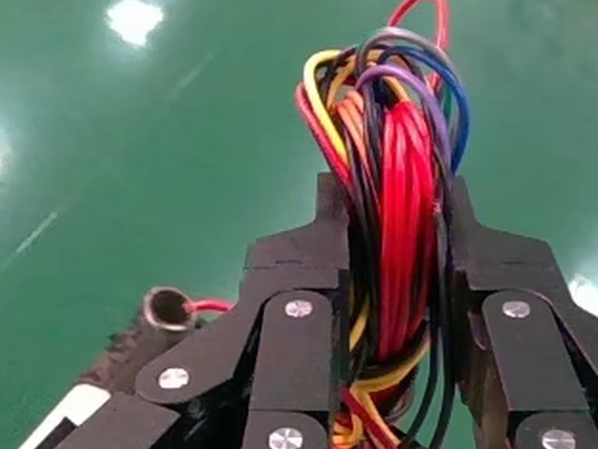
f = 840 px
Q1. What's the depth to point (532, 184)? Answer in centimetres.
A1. 244.0 cm

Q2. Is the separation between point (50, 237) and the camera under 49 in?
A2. no

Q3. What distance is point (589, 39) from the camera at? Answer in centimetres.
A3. 330.3 cm

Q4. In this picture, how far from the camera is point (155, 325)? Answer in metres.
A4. 0.436 m

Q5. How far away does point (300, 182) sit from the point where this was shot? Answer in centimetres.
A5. 194.1 cm

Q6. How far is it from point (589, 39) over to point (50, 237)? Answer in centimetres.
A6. 251.3 cm

